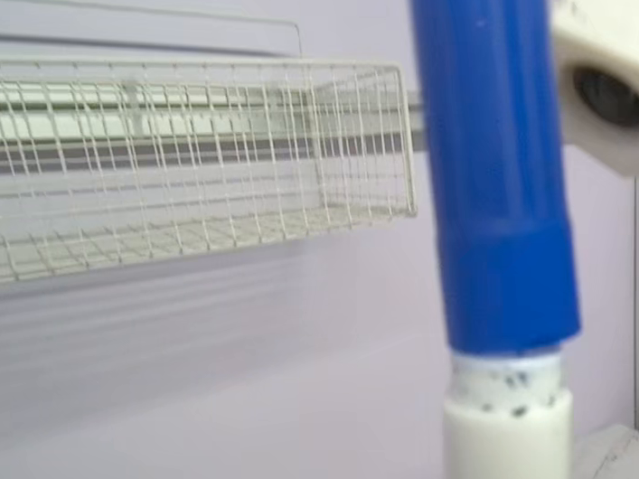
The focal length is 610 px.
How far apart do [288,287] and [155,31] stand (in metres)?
0.191

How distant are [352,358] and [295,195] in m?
0.146

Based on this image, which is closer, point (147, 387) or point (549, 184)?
point (549, 184)

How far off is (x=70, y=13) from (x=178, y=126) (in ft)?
0.264

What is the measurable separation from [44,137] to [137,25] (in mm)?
93

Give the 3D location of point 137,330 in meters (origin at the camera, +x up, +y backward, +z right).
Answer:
(-0.066, -0.506, -0.124)

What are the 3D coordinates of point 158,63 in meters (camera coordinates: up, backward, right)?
(0.101, -0.467, -0.092)

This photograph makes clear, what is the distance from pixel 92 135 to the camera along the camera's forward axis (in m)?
0.468

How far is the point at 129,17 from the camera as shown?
19.12 inches

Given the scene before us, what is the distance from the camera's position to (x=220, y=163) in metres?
0.505

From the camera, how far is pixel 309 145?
52.5 centimetres

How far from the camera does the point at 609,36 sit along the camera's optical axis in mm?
100

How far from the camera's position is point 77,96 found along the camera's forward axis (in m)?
0.461

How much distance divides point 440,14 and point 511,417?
0.112ft

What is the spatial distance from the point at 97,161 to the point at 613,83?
41.4 cm

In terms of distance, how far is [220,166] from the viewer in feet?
1.659

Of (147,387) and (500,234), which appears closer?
(500,234)

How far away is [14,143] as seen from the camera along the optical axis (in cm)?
45.8

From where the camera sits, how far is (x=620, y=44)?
0.099 metres

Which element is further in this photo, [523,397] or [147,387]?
[147,387]

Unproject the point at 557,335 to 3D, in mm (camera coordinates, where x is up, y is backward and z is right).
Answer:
(-8, -55, 23)
